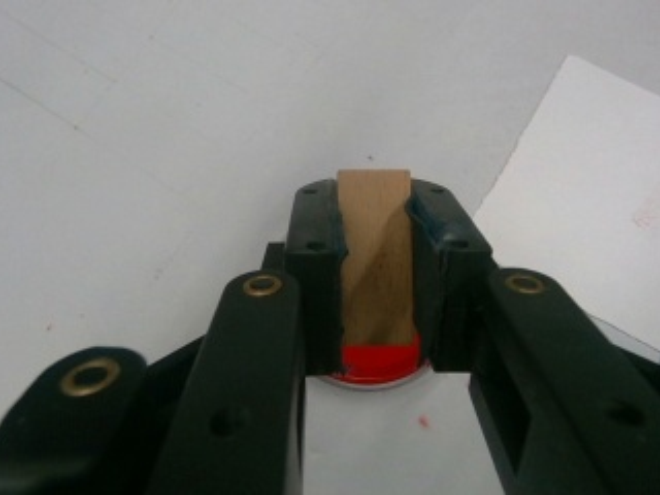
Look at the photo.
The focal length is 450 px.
How far into the scene is the point at 374,394, counting from the camera? Give it in m.
0.182
Distance of the point at 9,207 from the lens? Give it in m.
0.216
Does the camera see the point at 394,205 from a shorter distance than the point at 584,289?
Yes
Tell me the distance between the camera and the point at 656,217. Give it in m.
0.186
